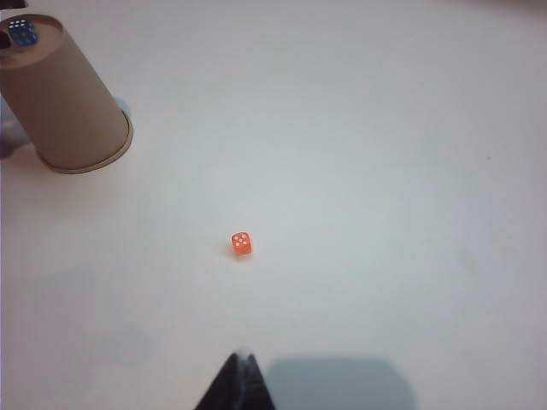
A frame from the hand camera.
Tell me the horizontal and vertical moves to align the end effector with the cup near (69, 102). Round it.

13 centimetres to the left and 0 centimetres up to line up with the cup near (69, 102).

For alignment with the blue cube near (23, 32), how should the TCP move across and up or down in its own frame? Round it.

In gripper coordinates, pointing the fingers straight at the blue cube near (23, 32) calls for a shift of 15 centimetres to the left and 5 centimetres up.

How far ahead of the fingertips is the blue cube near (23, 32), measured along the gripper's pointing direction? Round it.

It's 19 centimetres.

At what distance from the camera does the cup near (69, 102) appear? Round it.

26 centimetres from the camera.

